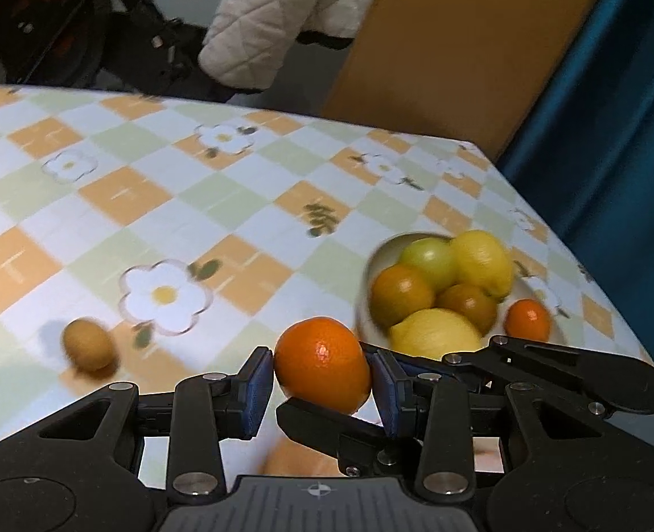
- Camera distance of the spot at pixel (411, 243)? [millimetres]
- about 318 mm
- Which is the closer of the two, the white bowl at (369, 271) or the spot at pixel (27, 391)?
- the spot at pixel (27, 391)
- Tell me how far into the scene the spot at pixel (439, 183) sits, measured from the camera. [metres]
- about 0.496 m
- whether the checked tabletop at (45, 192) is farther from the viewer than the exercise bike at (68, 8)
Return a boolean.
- false
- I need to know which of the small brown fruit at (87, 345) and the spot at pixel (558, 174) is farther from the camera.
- the spot at pixel (558, 174)
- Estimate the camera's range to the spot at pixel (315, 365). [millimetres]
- about 144 mm
